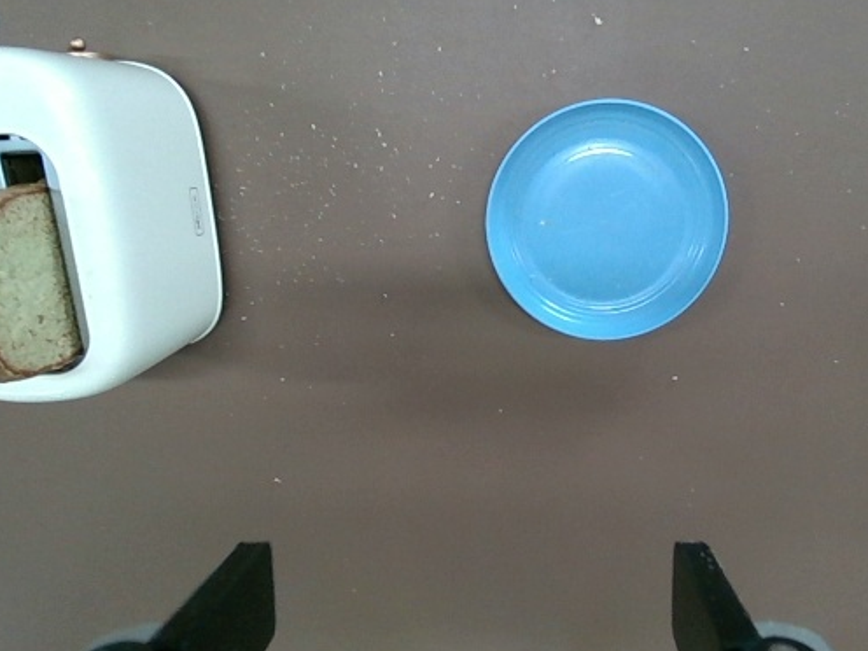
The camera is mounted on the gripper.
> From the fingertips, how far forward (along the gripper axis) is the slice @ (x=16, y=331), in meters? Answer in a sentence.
Ignoring sideways offset, the slice @ (x=16, y=331) is ahead of the fingertips along the gripper's axis by 0.219 m.
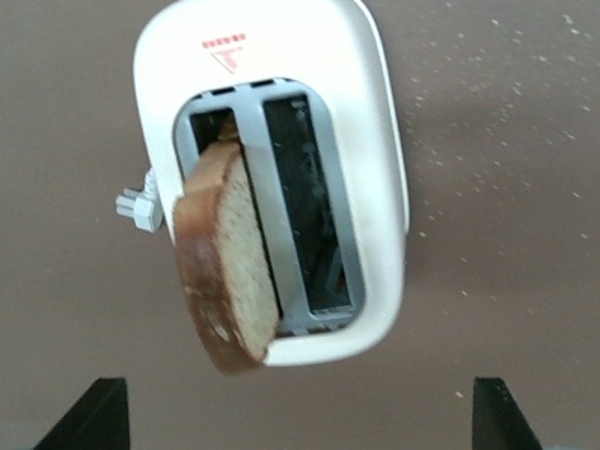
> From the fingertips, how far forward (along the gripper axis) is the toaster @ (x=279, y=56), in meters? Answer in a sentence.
Ignoring sideways offset, the toaster @ (x=279, y=56) is ahead of the fingertips along the gripper's axis by 0.144 m.
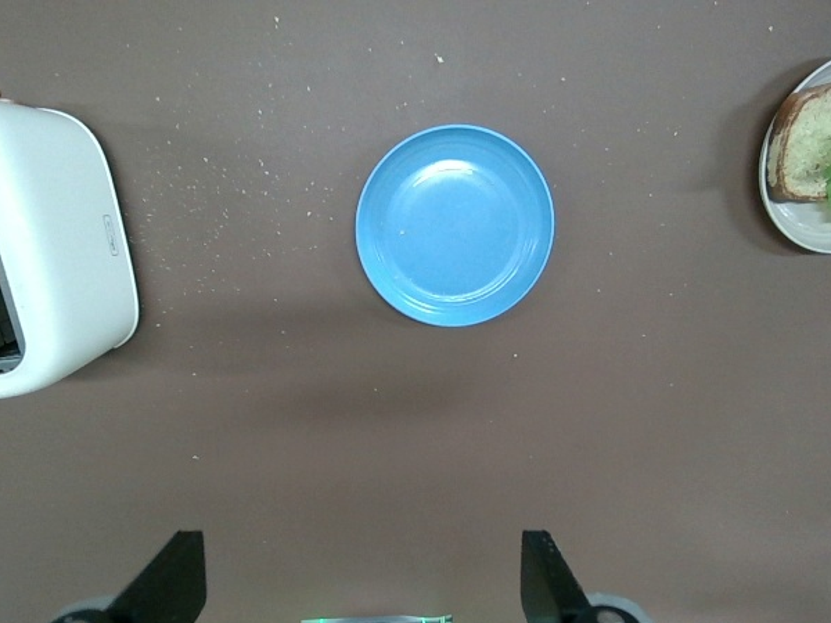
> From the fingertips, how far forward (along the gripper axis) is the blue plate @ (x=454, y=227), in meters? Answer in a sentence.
Ignoring sideways offset, the blue plate @ (x=454, y=227) is ahead of the fingertips along the gripper's axis by 0.399 m.
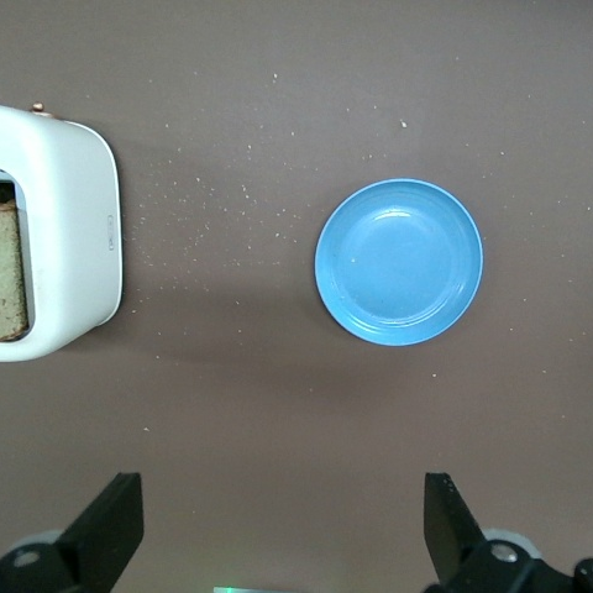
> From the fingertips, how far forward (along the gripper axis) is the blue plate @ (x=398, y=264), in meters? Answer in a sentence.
Ignoring sideways offset, the blue plate @ (x=398, y=264) is ahead of the fingertips along the gripper's axis by 0.424 m.
